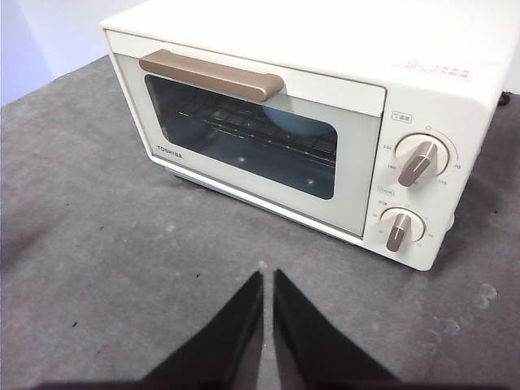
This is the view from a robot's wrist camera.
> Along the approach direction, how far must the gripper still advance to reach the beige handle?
19.5 cm
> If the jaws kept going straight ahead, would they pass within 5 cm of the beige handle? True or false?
False
